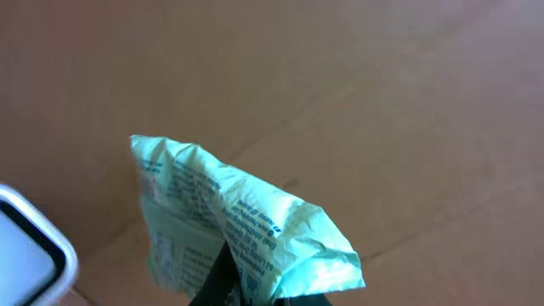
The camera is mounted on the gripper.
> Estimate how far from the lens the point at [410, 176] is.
Approx. 8.6 in
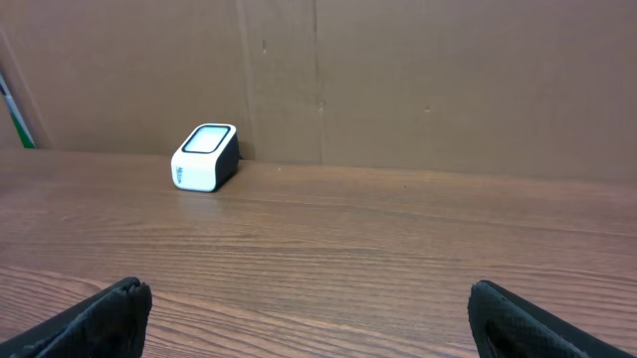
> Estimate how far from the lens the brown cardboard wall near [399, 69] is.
Approx. 21.6 in
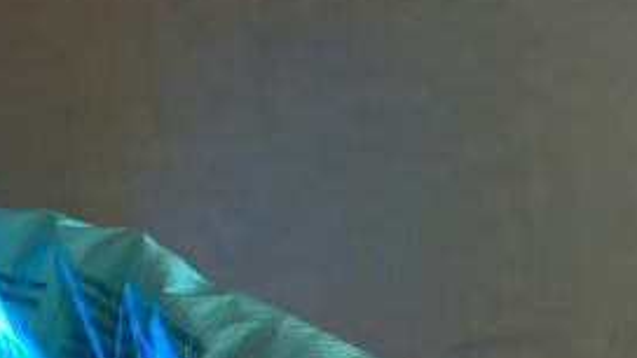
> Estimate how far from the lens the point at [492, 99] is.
Approx. 8.6 in
